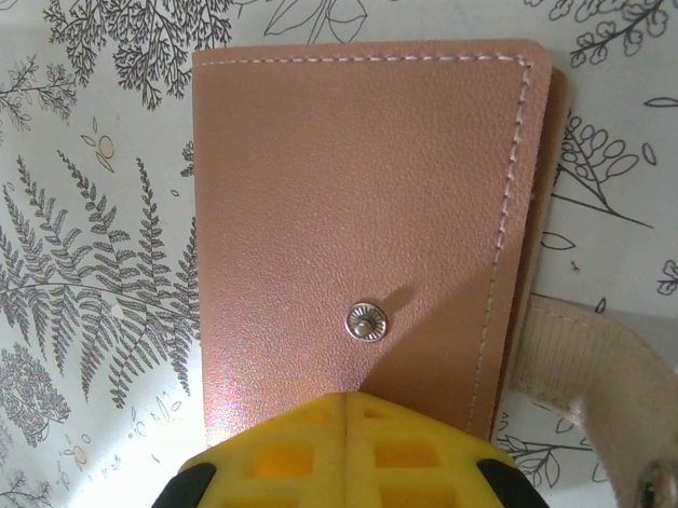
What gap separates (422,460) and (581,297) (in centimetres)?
4.2

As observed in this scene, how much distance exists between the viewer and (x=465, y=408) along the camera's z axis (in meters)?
0.083

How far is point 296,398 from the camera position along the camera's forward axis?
0.322 feet

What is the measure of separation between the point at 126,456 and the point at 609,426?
0.573 ft

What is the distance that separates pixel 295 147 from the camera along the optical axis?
3.26 inches

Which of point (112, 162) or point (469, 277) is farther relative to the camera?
point (112, 162)

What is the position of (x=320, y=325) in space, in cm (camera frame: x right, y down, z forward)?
(-0.4, 1.5, 9.0)

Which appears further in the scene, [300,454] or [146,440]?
[146,440]

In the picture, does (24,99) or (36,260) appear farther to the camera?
(36,260)

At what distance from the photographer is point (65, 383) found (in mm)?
183

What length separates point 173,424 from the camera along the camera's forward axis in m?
0.150

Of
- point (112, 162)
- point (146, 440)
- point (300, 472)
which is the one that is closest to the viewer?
point (300, 472)

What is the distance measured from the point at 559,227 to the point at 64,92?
0.513 feet

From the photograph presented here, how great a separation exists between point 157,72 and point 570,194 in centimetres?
11.1

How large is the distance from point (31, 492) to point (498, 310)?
0.275 meters

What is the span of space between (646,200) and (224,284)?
0.085 m

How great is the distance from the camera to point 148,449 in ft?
0.530

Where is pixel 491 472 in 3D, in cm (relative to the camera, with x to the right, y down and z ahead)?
(2.2, 3.1, 5.9)

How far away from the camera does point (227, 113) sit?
8.8cm

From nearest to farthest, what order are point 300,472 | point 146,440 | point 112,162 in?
1. point 300,472
2. point 112,162
3. point 146,440

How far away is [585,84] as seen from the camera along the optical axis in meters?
0.071

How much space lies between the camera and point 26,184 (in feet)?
0.542

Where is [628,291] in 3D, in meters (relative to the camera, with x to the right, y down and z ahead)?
(0.052, 0.007, 0.074)
